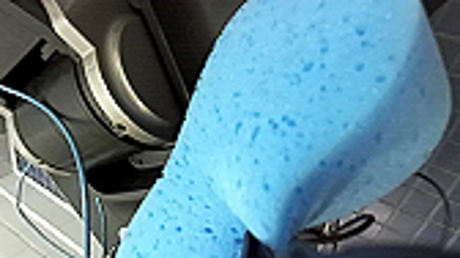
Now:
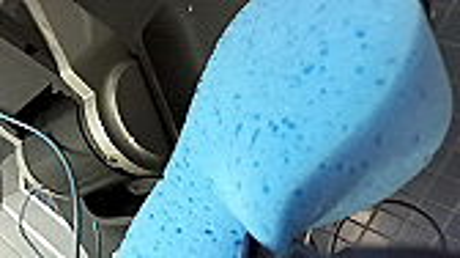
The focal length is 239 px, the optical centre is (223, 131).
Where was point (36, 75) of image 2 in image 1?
[24, 28]
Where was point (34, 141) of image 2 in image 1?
[28, 111]
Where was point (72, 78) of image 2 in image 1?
[67, 31]
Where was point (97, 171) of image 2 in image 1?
[102, 141]
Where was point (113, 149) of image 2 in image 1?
[121, 115]
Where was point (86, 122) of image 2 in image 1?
[87, 83]
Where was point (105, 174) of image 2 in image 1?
[111, 144]
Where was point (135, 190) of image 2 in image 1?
[139, 165]
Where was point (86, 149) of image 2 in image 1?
[89, 116]
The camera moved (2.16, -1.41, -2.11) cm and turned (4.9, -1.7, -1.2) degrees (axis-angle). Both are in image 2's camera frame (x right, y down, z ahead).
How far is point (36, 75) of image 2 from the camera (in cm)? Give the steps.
In image 1: (24, 28)
Lens distortion: small
With the camera's turn undone = (24, 28) rotated by (-4.9, 1.7, 1.2) degrees = (44, 50)
Disparity in y = 50 − 75 = -25 px
Pixels from centre = 50 − 131 = -81 px
Depth = (focal length × move down − pixels from centre × move ahead) ÷ disparity = (239 × (-1.41) − (-81) × (-2.11)) ÷ (-25) = (-336.99 − 170.91) ÷ (-25) = -507.9 ÷ (-25) = 20.3 cm
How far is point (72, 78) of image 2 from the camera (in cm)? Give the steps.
In image 1: (67, 31)
Lens distortion: small
With the camera's turn undone = (67, 31) rotated by (-4.9, 1.7, 1.2) degrees = (83, 53)
Disparity in y = 53 − 78 = -25 px
Pixels from centre = 53 − 131 = -78 px
Depth = (focal length × move down − pixels from centre × move ahead) ÷ disparity = (239 × (-1.41) − (-78) × (-2.11)) ÷ (-25) = (-336.99 − 164.58) ÷ (-25) = -501.57 ÷ (-25) = 20.1 cm
